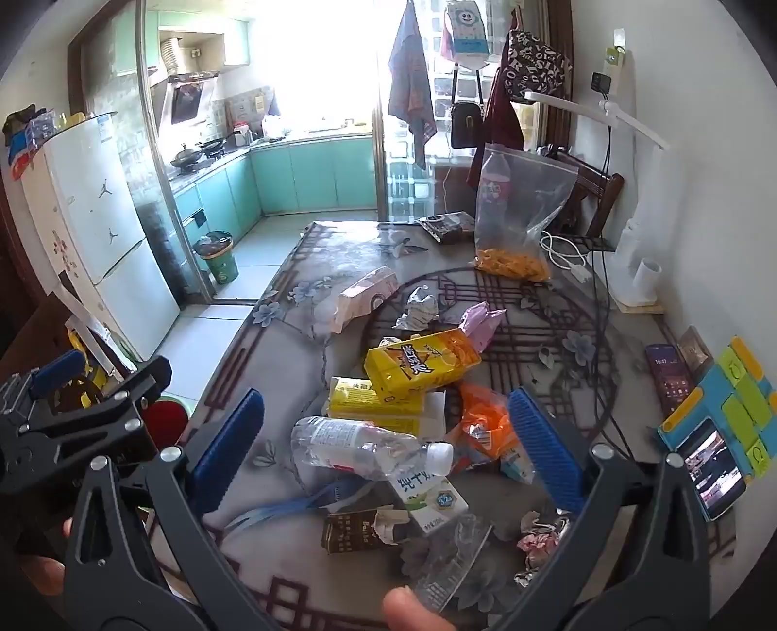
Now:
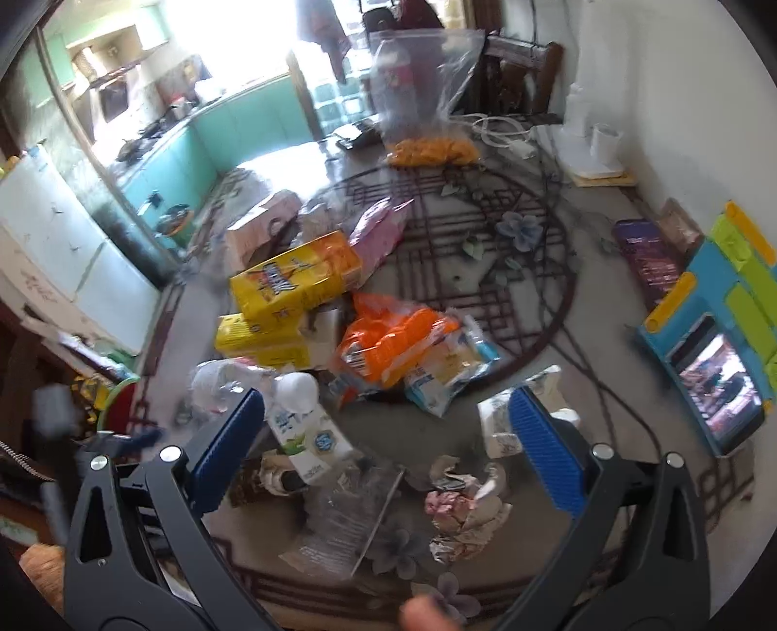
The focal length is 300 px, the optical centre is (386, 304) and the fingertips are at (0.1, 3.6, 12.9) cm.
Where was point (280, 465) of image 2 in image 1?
[393, 519]
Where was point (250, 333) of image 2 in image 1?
[375, 401]
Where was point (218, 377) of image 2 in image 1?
[356, 438]
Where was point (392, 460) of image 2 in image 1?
[483, 517]
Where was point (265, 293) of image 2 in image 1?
[405, 371]
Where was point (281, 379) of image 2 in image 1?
[434, 448]
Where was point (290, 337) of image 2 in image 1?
[409, 410]
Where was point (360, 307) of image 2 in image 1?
[467, 394]
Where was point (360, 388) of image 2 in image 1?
[476, 459]
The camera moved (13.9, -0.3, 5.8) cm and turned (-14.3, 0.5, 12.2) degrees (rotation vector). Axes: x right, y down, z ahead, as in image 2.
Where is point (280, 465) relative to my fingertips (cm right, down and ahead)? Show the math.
In image 1: (393, 519)
Lens distortion: too large to triangulate
Estimated depth ~ 22.7 cm
Right of the camera ~ -9.5 cm
Down from the camera ~ 14.4 cm
Offset = (right, down, depth) - fingertips = (-9.5, 14.4, 22.7) - (0.1, 3.6, 12.9) = (-9.6, 10.8, 9.8) cm
Between the fingers? no
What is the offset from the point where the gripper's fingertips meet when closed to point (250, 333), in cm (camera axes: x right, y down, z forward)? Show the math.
In image 1: (375, 401)
Lens distortion: too large to triangulate
Estimated depth ~ 28.7 cm
Right of the camera ~ -14.2 cm
Down from the camera ~ 3.0 cm
Offset = (right, down, depth) - fingertips = (-14.2, 3.0, 28.7) - (0.1, 3.6, 12.9) = (-14.3, -0.6, 15.8) cm
Between the fingers? no
